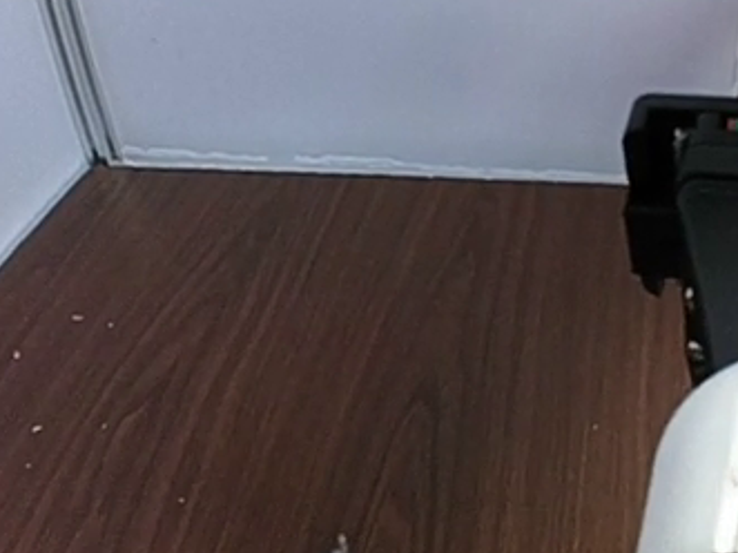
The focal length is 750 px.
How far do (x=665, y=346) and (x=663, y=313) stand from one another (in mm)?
33

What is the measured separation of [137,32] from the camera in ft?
2.402

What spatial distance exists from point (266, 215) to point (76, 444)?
0.267 metres

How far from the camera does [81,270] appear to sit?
63.2cm

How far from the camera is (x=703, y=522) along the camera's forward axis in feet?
0.323

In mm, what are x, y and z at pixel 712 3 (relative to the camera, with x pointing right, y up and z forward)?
(278, 225, 540)

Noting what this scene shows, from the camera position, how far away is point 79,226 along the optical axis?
0.686 meters

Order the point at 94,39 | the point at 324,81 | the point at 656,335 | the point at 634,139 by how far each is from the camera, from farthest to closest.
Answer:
the point at 94,39 → the point at 324,81 → the point at 656,335 → the point at 634,139

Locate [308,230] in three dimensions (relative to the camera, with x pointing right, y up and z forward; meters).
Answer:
(-0.050, 0.038, 0.628)

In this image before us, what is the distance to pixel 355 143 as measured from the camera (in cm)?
73.5

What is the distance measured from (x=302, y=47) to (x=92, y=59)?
258 millimetres

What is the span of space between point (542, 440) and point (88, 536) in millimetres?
280

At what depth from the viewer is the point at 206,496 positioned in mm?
433

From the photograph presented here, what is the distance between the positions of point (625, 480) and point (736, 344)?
299mm

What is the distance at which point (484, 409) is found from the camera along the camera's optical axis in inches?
17.84

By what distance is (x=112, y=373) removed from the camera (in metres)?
0.526

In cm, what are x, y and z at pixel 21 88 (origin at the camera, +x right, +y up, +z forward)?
(-36.1, 17.9, 69.9)

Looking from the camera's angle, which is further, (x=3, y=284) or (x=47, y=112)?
(x=47, y=112)

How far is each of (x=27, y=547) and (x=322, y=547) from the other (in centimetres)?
18.7

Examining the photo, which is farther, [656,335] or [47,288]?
[47,288]

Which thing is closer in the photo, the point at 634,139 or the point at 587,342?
the point at 634,139

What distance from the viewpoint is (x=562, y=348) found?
0.480 metres

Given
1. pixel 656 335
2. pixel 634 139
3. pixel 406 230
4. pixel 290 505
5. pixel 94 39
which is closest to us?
pixel 634 139
